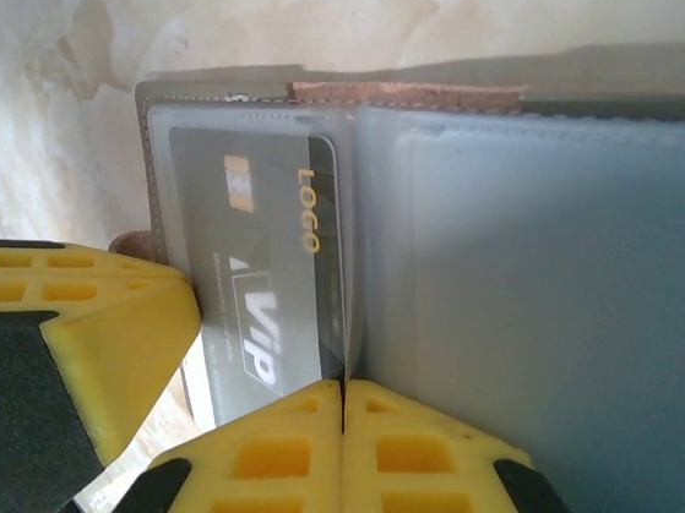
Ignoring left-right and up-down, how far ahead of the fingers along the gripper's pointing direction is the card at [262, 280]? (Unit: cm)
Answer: 1.8 cm.
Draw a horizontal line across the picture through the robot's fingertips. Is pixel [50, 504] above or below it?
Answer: Below.
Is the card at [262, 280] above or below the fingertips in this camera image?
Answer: Above.
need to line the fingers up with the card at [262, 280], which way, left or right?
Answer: Left.
